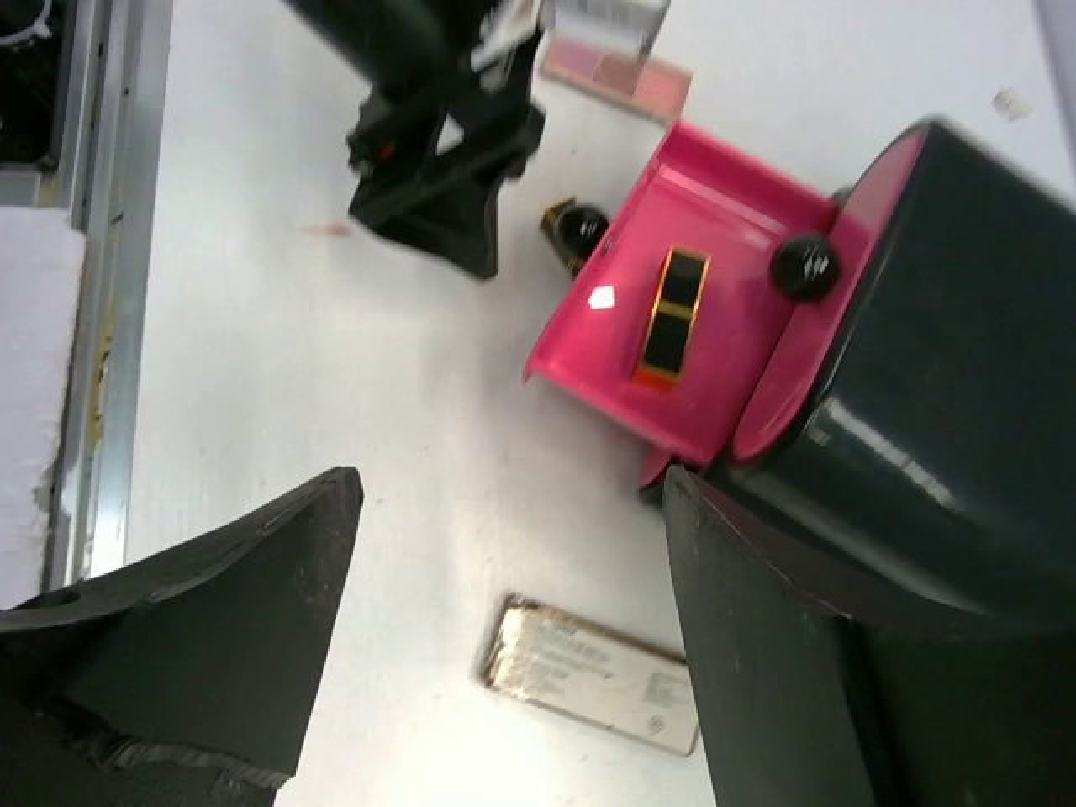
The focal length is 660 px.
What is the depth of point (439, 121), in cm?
27.1
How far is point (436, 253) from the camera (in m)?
0.331
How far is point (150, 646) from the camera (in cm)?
7.1
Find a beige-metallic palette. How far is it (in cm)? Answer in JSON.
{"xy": [592, 676], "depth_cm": 37.0}
